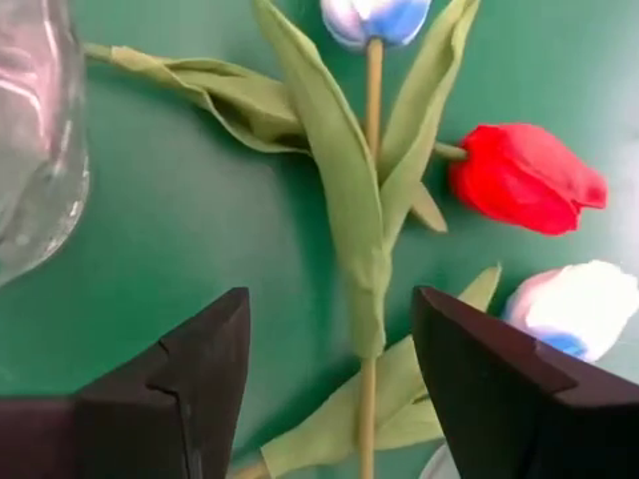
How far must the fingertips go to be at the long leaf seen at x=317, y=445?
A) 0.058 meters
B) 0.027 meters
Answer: A
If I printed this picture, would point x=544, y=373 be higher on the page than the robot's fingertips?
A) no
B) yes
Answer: A
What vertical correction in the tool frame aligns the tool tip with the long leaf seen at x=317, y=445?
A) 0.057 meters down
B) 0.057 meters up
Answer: A
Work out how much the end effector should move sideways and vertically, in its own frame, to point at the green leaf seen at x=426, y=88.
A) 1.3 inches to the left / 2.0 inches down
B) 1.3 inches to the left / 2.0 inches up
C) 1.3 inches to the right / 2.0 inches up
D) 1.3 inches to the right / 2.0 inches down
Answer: C
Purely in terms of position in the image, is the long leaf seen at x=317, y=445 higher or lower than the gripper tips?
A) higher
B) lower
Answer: B
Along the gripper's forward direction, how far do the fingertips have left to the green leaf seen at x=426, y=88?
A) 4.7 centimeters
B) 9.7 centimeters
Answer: A
